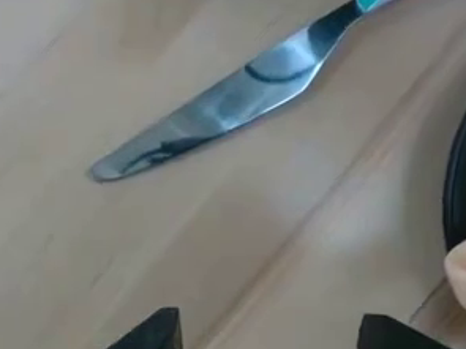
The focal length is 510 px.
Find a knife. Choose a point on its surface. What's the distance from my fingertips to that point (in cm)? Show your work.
Where the fingertips would meet: pixel (271, 331), depth ≈ 11.0 cm
Knife: pixel (220, 103), depth ≈ 18.3 cm
Forward = object depth − fingertip depth = 18.3 − 11.0 = 7.3 cm
Right of the fingertips ≈ -1.1 cm
Down from the fingertips ≈ -6.9 cm
Straight-line distance = √(forward² + right² + down²) = √(7.3² + (-1.1)² + (-6.9)²) = 10.1 cm
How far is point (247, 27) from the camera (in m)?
0.183
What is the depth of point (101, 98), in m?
0.182
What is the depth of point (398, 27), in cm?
18.6
